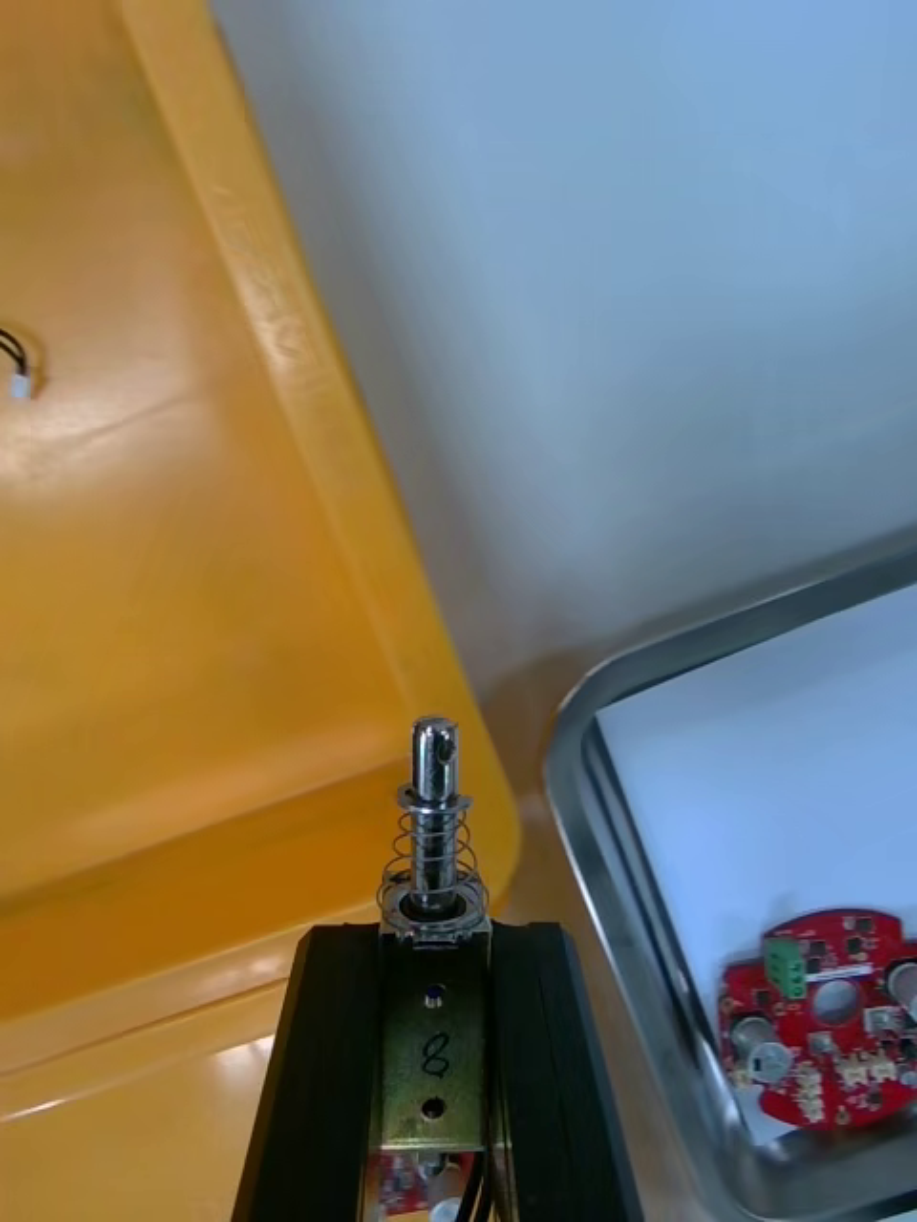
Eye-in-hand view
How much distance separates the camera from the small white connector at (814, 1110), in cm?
28.9 centimetres
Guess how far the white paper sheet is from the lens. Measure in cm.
26.6 centimetres
